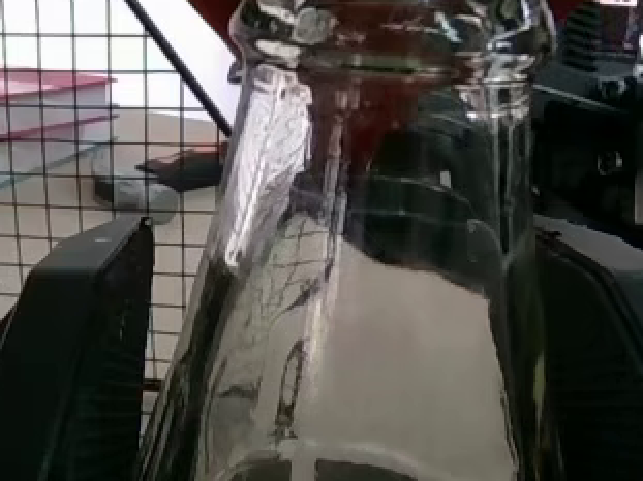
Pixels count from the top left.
[request] i need the depth for the spot at pixel (50, 83)
a. 2202 millimeters b. 1127 millimeters c. 577 millimeters
[reply] c. 577 millimeters
[request] Distance of the spot at pixel (129, 259) from the lens?
a. 43 millimeters b. 87 millimeters
[reply] b. 87 millimeters
[request] Where along the depth axis is the spot at pixel (522, 89), counting from the camera?
a. 17 millimeters b. 79 millimeters c. 36 millimeters
[reply] b. 79 millimeters
[request] What is the distance between the camera and the spot at pixel (32, 405)?
a. 106 millimeters b. 64 millimeters
[reply] b. 64 millimeters
[request] The spot at pixel (81, 428) is how far from the camera?
a. 33 millimeters b. 66 millimeters
[reply] b. 66 millimeters
[request] Please compute the straight-line distance between the spot at pixel (81, 428) and the spot at pixel (522, 89).
a. 50 millimeters b. 191 millimeters c. 98 millimeters
[reply] a. 50 millimeters
